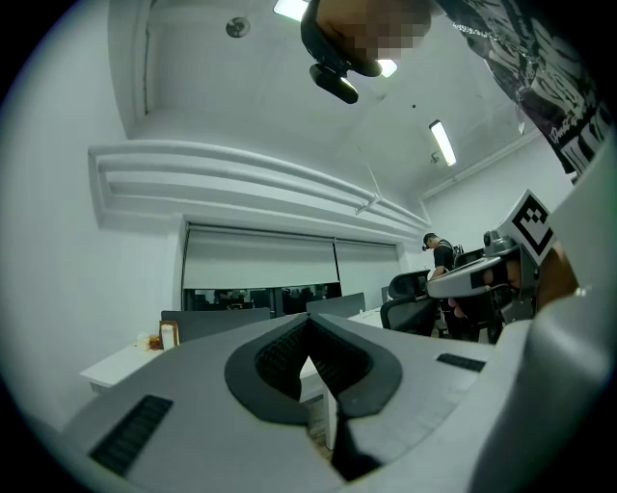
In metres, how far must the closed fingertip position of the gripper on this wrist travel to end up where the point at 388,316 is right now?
0.888

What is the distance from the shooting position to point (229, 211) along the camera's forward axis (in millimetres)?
1242

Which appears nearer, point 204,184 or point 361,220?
point 204,184

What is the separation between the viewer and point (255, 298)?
1.407 metres

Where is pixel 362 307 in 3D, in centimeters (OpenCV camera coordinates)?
(64.9, 71.2, 154.1)

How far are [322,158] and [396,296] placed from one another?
6.955ft

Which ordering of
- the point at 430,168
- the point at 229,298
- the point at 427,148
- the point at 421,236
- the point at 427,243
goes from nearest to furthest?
the point at 229,298 < the point at 427,243 < the point at 427,148 < the point at 430,168 < the point at 421,236

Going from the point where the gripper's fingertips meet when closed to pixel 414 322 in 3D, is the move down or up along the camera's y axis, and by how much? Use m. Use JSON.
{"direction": "down", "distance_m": 0.433}

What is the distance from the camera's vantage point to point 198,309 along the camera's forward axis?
3.692ft

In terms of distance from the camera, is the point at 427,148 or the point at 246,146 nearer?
the point at 246,146

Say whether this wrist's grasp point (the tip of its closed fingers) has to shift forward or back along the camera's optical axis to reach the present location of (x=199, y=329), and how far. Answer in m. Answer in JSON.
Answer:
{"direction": "forward", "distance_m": 0.683}

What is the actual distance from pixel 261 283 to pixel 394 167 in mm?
3184

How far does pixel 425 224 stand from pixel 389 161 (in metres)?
1.458

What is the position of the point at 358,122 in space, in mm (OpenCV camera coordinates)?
(782, -1834, 1715)

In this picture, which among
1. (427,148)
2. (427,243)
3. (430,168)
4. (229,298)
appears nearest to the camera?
(229,298)

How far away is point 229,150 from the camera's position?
2.672ft

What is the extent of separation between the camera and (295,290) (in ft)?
5.235

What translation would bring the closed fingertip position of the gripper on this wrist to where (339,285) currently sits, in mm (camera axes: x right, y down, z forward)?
(442, 467, 1735)

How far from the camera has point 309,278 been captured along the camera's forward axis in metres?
1.667

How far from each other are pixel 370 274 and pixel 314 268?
3.459 feet

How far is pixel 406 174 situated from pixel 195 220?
382.4cm

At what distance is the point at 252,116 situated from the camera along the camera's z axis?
4.863ft

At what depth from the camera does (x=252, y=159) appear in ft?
2.959

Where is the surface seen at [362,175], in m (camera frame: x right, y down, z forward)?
(1.056, -1.315, 2.472)

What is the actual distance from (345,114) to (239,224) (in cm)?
206.1

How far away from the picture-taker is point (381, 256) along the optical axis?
2479 mm

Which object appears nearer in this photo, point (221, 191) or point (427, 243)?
point (221, 191)
